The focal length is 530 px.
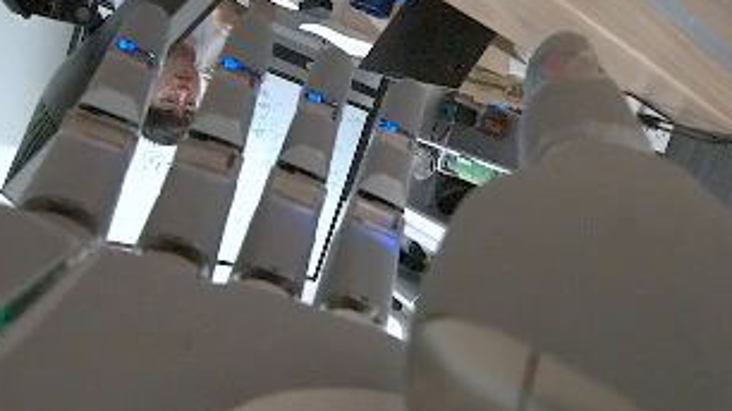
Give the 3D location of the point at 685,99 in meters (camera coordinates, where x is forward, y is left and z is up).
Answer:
(0.666, -0.401, 0.126)

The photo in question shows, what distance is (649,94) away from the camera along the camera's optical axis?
70.9 cm

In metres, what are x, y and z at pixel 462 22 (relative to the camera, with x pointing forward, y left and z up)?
(0.830, -0.154, 0.272)

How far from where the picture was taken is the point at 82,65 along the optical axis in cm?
62.2

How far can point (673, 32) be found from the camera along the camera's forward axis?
472 mm

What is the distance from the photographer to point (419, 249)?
100.24 inches

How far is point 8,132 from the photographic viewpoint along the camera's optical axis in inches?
75.59

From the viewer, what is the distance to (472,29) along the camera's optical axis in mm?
805

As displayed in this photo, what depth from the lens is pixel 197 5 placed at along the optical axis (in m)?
0.567

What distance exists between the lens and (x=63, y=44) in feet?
6.378

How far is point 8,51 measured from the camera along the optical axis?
1855 millimetres
